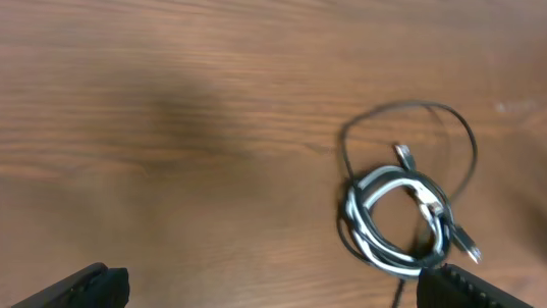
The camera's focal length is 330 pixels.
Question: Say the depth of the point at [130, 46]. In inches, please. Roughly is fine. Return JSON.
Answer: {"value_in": 14}

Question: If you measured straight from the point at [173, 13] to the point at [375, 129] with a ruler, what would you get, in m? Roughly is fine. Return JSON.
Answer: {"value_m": 0.28}

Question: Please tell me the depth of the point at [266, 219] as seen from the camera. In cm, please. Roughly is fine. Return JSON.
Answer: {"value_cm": 33}

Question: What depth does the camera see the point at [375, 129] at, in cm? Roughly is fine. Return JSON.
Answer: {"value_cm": 40}

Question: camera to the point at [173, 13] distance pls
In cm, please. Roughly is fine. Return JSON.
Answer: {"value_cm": 39}

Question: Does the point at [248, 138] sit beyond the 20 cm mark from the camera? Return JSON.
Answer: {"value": true}

